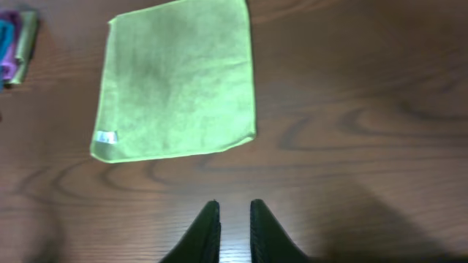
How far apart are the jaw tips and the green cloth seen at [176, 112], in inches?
13.5 in
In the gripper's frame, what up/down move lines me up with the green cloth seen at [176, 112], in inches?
2.9 in down
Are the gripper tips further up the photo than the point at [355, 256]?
yes
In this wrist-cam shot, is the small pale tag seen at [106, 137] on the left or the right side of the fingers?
left
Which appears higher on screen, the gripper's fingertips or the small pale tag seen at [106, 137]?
the small pale tag seen at [106, 137]
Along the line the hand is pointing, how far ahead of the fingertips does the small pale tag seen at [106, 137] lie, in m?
0.325 m
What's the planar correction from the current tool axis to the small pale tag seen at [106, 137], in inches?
9.4 in left; 5.0 in down
